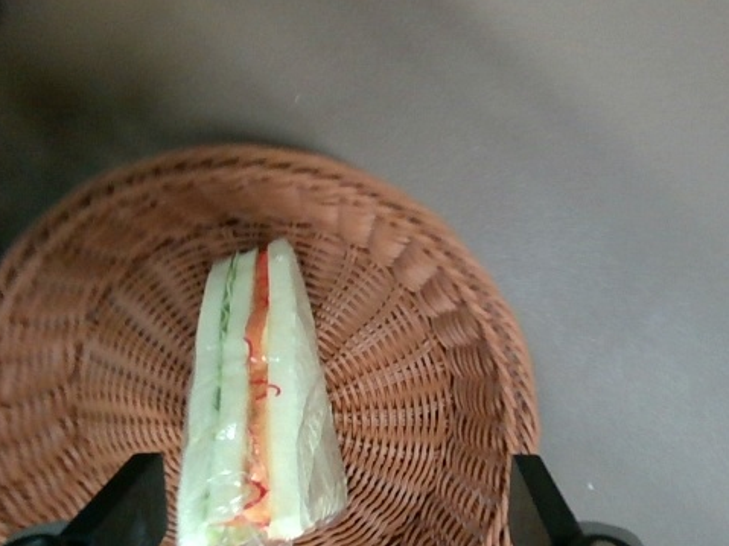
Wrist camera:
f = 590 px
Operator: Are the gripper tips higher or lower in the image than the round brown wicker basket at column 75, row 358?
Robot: In the image, the gripper tips appear lower than the round brown wicker basket at column 75, row 358.
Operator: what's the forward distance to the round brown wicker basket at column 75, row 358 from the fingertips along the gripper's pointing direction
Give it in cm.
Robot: Around 16.7 centimetres forward.
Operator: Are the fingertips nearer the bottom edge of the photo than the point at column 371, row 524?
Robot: No.
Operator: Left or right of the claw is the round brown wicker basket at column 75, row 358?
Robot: I'm going with left.
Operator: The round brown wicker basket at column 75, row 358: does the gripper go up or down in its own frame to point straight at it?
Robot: It's down.
